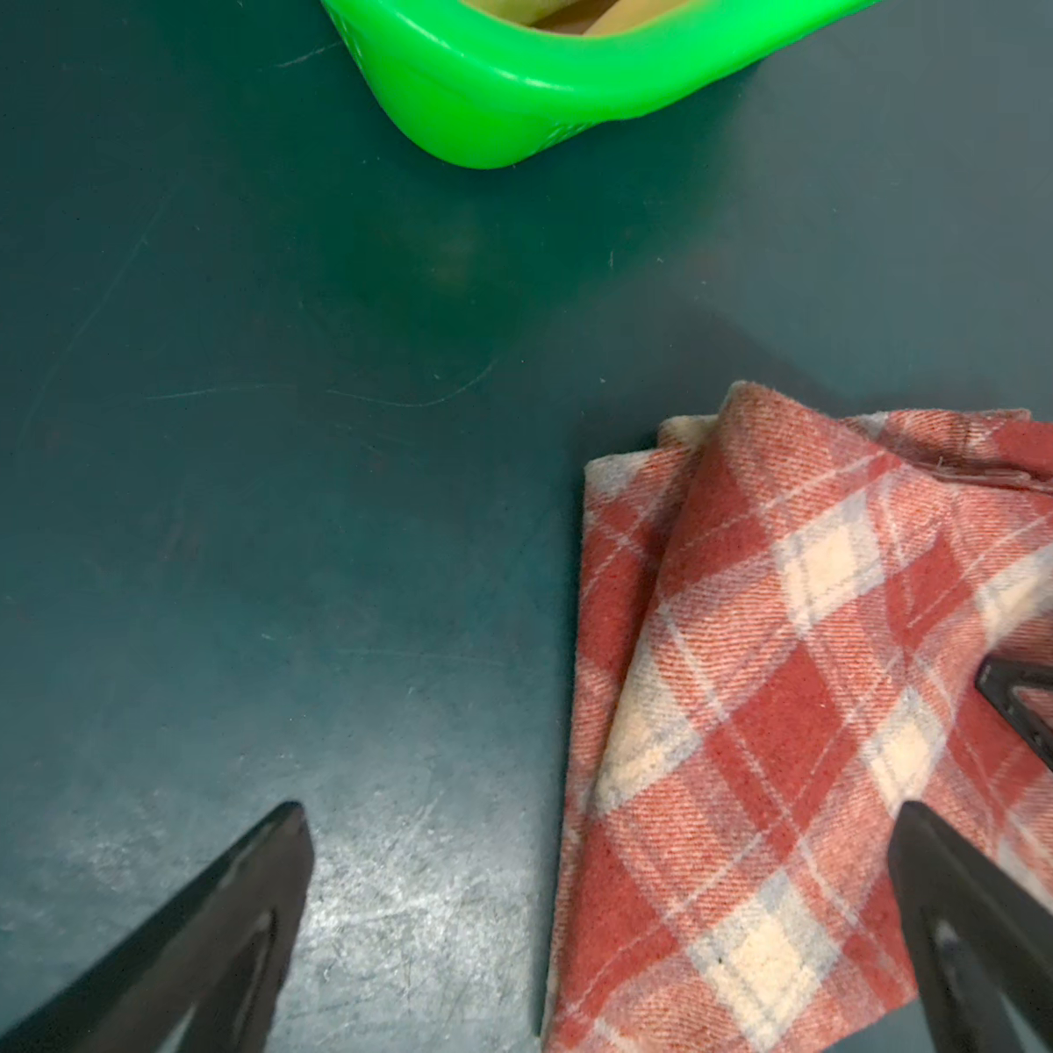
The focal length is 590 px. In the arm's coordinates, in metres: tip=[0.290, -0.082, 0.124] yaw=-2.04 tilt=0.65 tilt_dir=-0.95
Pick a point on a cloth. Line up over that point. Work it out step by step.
Cloth: pixel (813, 561)
Spot straight below the gripper: (478, 704)
Gap right in the picture: about 0.110 m
Gap up in the picture: about 0.046 m
Picture right, in the arm's axes = (cos(yaw), sin(yaw)) = (cos(-2.04), sin(-2.04)) = (-0.452, -0.892)
Picture up, in the arm's axes = (-sin(yaw), cos(yaw)) = (0.892, -0.452)
Move = gap right * picture right + gap up * picture up = 0.110 * (-0.452, -0.892) + 0.046 * (0.892, -0.452) = (-0.009, -0.119) m
Target = tip + move = (0.290, -0.082) + (-0.009, -0.119) = (0.281, -0.201) m
Length of the move = sqrt((-0.009)^2 + (-0.119)^2) = 0.119 m
Already lined up (within 0.02 m)? 0.119 >= 0.02, so no
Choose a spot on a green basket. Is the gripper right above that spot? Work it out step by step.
Green basket: pixel (486, 89)
Spot straight below the gripper: (478, 704)
Gap right in the picture: about -0.016 m
Gap up in the picture: about 0.136 m
Picture right, in the arm's axes = (cos(yaw), sin(yaw)) = (cos(-2.04), sin(-2.04)) = (-0.452, -0.892)
Picture up, in the arm's axes = (-sin(yaw), cos(yaw)) = (0.892, -0.452)
Move = gap right * picture right + gap up * picture up = -0.016 * (-0.452, -0.892) + 0.136 * (0.892, -0.452) = (0.129, -0.047) m
Target = tip + move = (0.290, -0.082) + (0.129, -0.047) = (0.419, -0.129) m
Length of the move = sqrt(0.129^2 + (-0.047)^2) = 0.137 m
Lined up (within 0.02 m)? 0.137 >= 0.02, so no
